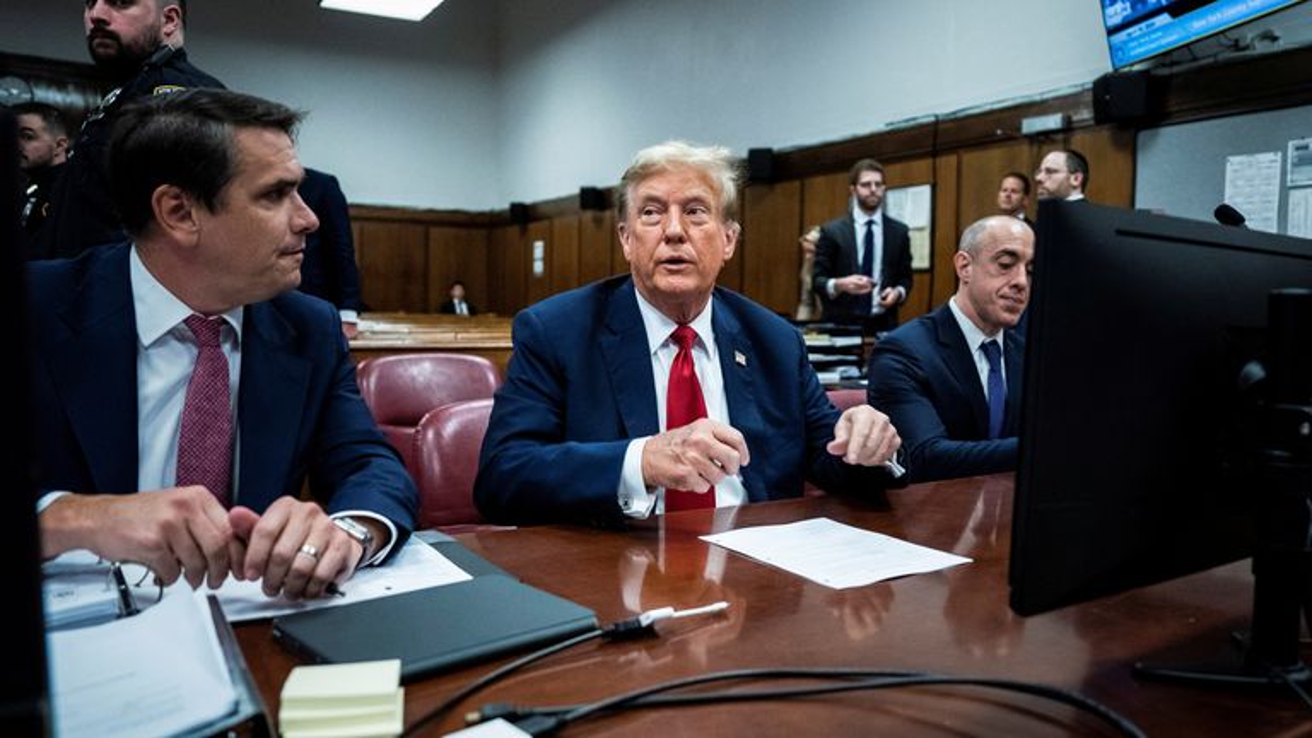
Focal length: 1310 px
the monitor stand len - 0.33m
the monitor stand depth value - 1.09m
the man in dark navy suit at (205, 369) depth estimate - 1.60m
